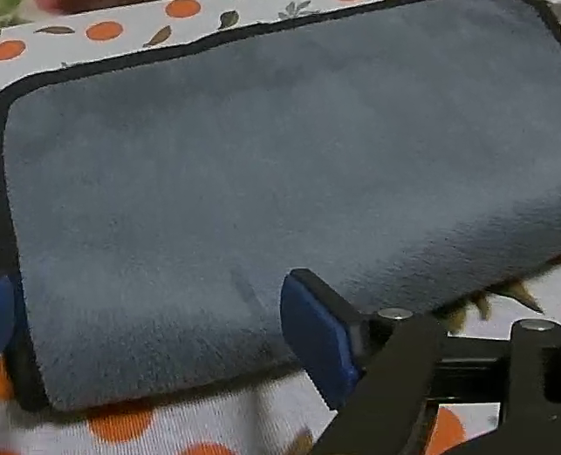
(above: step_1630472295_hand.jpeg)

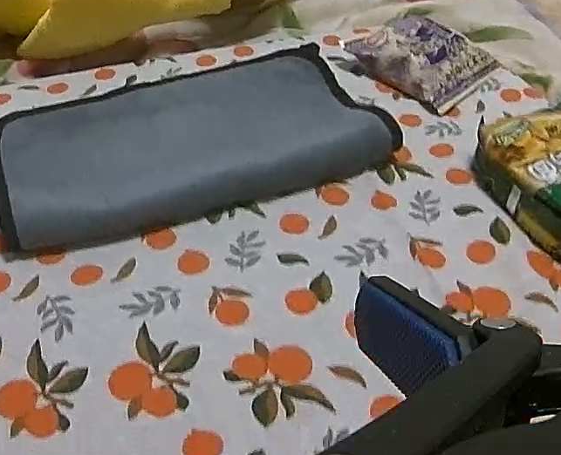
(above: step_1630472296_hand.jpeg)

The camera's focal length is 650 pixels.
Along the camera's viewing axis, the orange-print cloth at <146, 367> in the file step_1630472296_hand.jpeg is 36.1 cm out.
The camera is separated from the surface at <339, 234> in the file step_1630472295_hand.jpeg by 22.6 cm.
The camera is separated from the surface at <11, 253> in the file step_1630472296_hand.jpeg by 42.4 cm.
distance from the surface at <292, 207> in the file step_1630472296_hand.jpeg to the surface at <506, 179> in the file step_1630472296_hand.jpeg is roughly 15.9 cm
